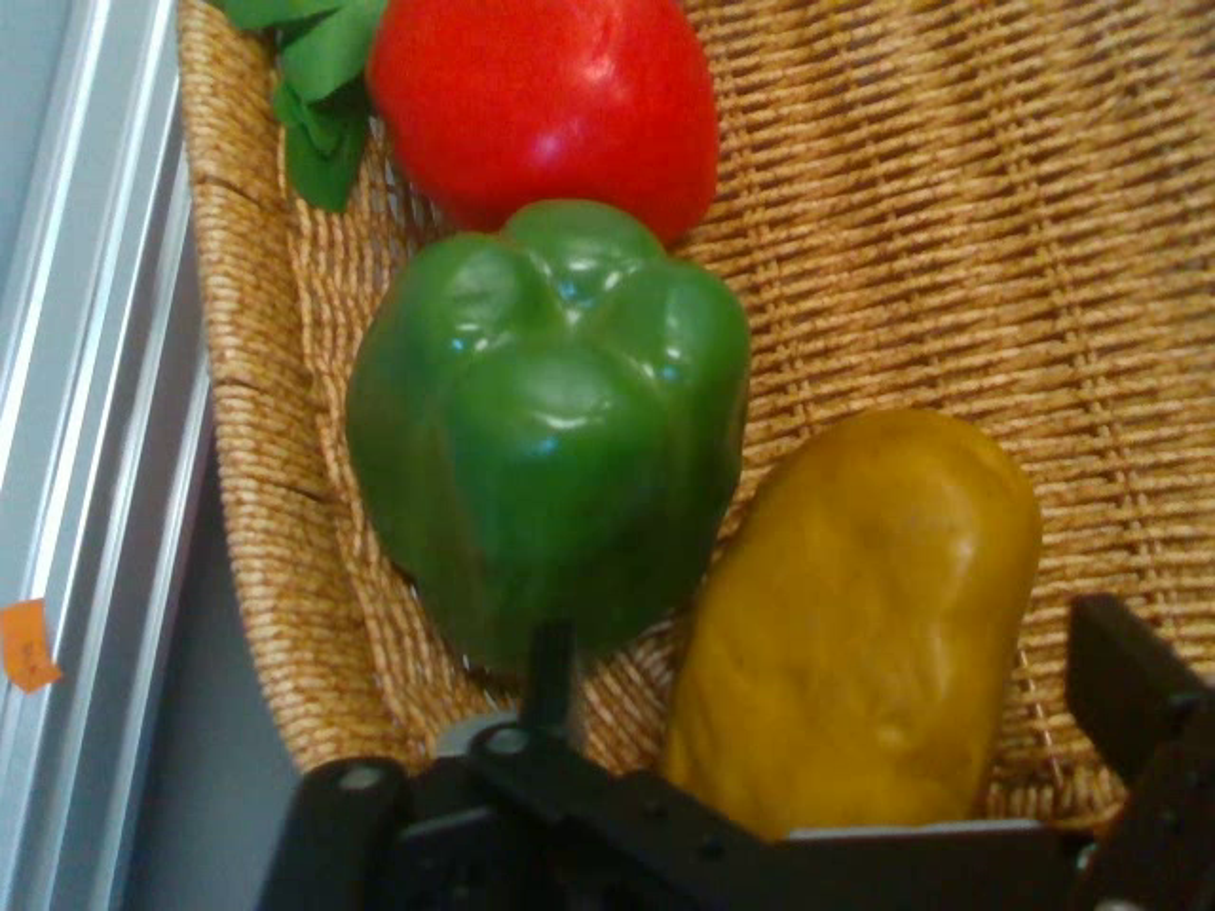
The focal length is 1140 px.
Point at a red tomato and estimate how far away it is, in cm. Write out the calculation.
Pixel: (542, 105)
Endpoints: (386, 122), (716, 122)
Size in pixels = 716 - 386 = 330 px
Actual size ≈ 7.0 cm
Depth = focal length * actual size / size in pixels = 1140 * 7.0 / 330 = 24.2 cm
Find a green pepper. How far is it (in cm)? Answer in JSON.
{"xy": [553, 427], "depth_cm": 18.1}
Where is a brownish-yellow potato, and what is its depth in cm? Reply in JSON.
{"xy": [864, 615], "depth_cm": 19.3}
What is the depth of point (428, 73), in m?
0.232
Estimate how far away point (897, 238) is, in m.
0.259
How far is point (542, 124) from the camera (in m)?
0.226
